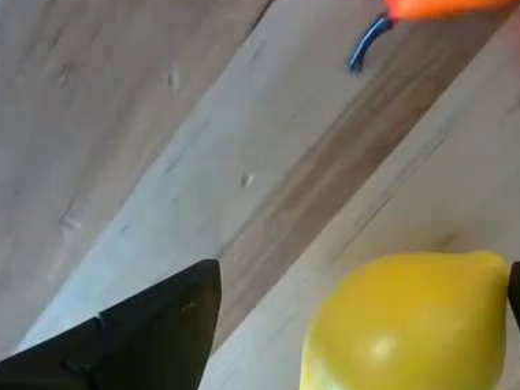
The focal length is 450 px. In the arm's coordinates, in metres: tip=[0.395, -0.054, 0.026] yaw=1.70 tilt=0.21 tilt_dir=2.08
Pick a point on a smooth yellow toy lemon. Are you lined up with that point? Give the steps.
Smooth yellow toy lemon: at (401, 360)
Where the gripper would land: (365, 284)
Gap right in the picture ≈ 0.001 m
Gap up in the picture ≈ -0.007 m
Picture right, in the arm's axes = (cos(yaw), sin(yaw)) = (cos(1.70), sin(1.70)) = (-0.129, 0.992)
Picture up, in the arm's axes = (-sin(yaw), cos(yaw)) = (-0.992, -0.129)
Move = gap right * picture right + gap up * picture up = 0.001 * (-0.129, 0.992) + (-0.007) * (-0.992, -0.129) = (0.007, 0.002) m
Target = tip + move = (0.395, -0.054) + (0.007, 0.002) = (0.402, -0.052) m
Length of the move = sqrt(0.007^2 + 0.002^2) = 0.007 m
Lined up (within 0.02 m)? 0.007 < 0.02, so yes
